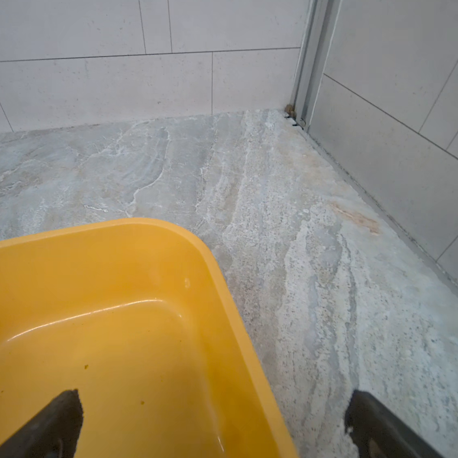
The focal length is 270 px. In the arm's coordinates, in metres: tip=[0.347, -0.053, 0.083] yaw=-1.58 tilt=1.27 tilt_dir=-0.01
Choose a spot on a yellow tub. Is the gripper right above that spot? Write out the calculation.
Yellow tub: at (48, 284)
Going straight down, the gripper lands at: (209, 457)
Error right in the image ≈ -0.103 m
Error up in the image ≈ 0.080 m
Image right, in the arm's axes = (cos(yaw), sin(yaw)) = (cos(-1.58), sin(-1.58)) = (-0.009, -1.000)
Image up, in the arm's axes = (-sin(yaw), cos(yaw)) = (1.000, -0.009)
Move = error right · image right + error up · image up = -0.103 · (-0.009, -1.000) + 0.080 · (1.000, -0.009) = (0.081, 0.102) m
Goal = tip + move = (0.347, -0.053) + (0.081, 0.102) = (0.428, 0.049) m
Length of the move = √(0.081² + 0.102²) = 0.130 m
Lined up (within 0.02 m)? 0.130 ≥ 0.02, so no
